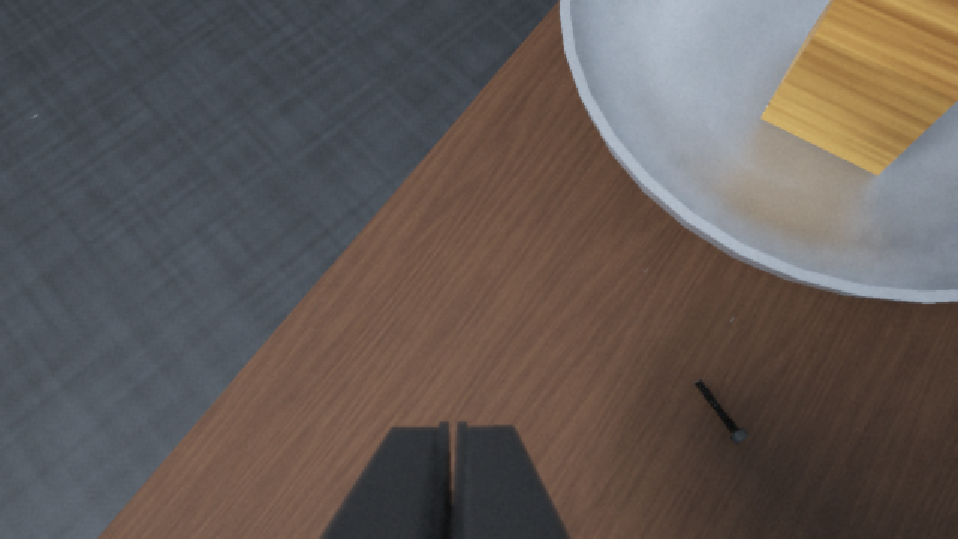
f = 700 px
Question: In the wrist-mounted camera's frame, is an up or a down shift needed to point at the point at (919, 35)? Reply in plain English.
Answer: Nudge it up.

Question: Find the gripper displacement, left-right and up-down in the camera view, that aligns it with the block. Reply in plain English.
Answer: That's 0.113 m to the right and 0.039 m up.

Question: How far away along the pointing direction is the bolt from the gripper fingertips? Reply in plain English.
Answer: The bolt is 0.084 m ahead.

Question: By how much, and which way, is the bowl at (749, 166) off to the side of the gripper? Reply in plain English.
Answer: 0.091 m to the right or so.

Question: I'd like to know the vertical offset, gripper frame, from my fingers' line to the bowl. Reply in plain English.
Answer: Offset is 0.009 m up.

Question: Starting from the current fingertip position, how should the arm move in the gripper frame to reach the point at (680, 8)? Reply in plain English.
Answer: It's 0.074 m to the right, 0.056 m up and 0.181 m forward.

